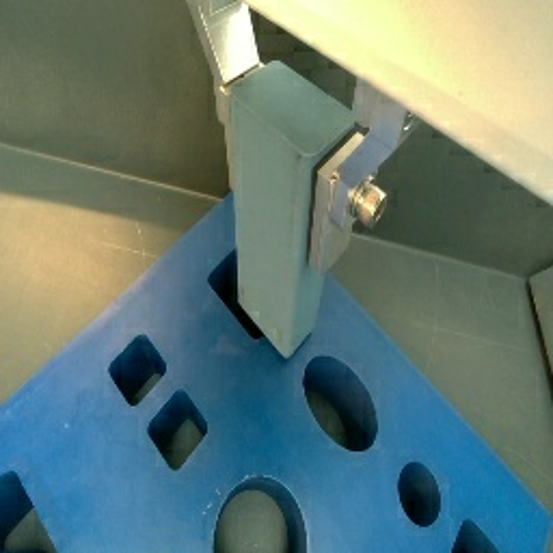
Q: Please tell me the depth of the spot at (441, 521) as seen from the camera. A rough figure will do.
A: about 0.17 meters
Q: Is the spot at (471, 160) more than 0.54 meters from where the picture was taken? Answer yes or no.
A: no
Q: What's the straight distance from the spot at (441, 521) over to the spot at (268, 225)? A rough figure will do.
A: about 0.14 meters
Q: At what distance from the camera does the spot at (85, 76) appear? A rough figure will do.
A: about 0.25 meters
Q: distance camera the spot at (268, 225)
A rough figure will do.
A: about 0.14 meters
